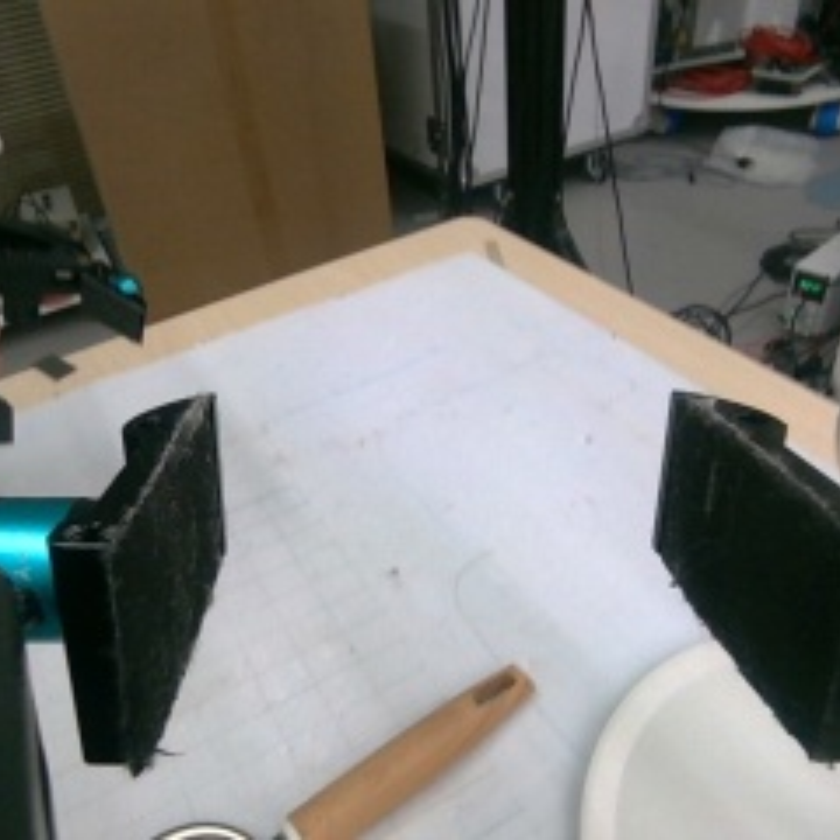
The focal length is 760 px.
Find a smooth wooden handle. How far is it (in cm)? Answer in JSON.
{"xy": [411, 761], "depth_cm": 30.5}
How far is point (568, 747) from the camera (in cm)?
31.8
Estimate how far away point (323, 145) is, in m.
1.95
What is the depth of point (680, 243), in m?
2.03
